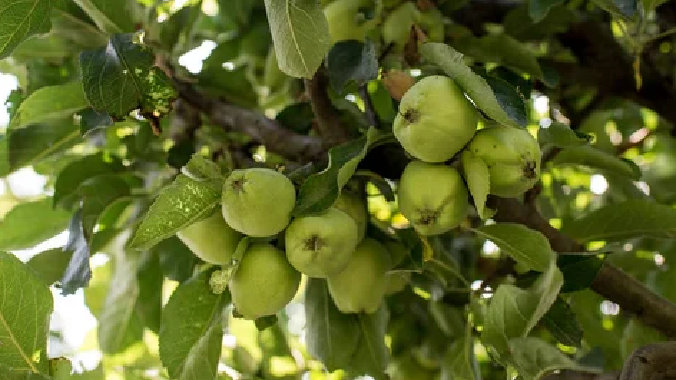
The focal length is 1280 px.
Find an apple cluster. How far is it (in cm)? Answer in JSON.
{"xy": [301, 243], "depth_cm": 75.5}
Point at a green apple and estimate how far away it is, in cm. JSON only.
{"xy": [434, 119], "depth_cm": 73.6}
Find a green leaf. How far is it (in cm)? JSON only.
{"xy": [290, 3], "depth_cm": 74.7}
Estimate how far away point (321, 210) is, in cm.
74.5
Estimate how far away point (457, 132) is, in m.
0.741
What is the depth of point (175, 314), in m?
0.858
